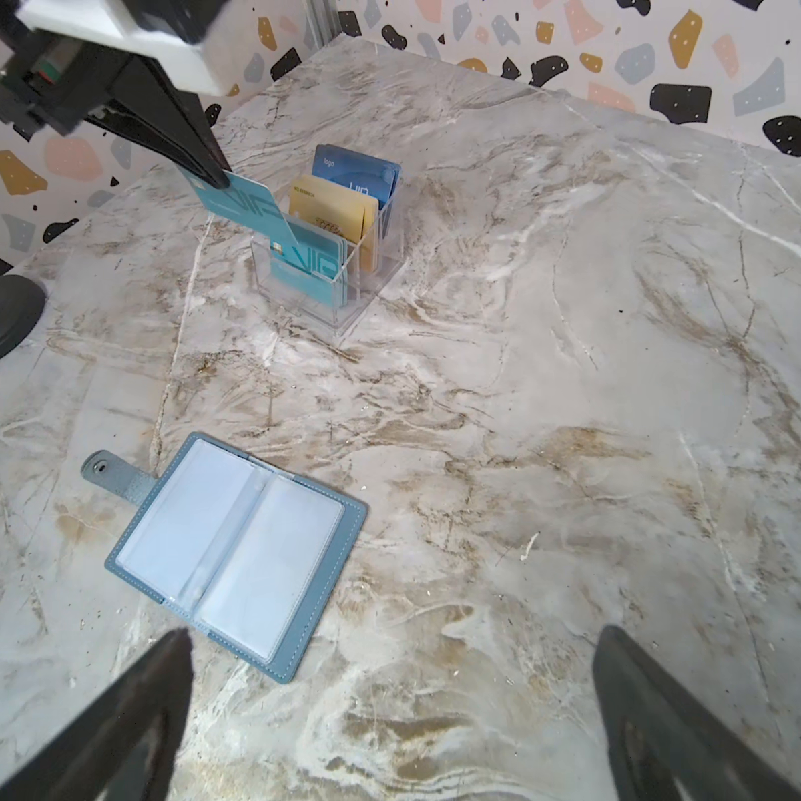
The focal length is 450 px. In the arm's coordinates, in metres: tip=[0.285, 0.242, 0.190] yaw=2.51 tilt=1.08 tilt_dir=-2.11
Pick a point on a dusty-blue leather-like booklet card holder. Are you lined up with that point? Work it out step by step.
Dusty-blue leather-like booklet card holder: at (240, 555)
Going straight down, the gripper lands at: (455, 702)
Offset right in the picture ~ -0.130 m
Offset up in the picture ~ 0.073 m
Picture right, in the arm's axes = (cos(yaw), sin(yaw)) = (cos(2.51), sin(2.51)) = (-0.807, 0.590)
Picture up, in the arm's axes = (-sin(yaw), cos(yaw)) = (-0.590, -0.807)
Move = offset right * picture right + offset up * picture up = -0.130 * (-0.807, 0.590) + 0.073 * (-0.590, -0.807) = (0.062, -0.136) m
New position = tip + move = (0.285, 0.242) + (0.062, -0.136) = (0.347, 0.106) m
Distance to move = sqrt(0.062**2 + (-0.136)**2) = 0.149 m
Lined up (within 0.02 m)? 0.149 >= 0.02, so no
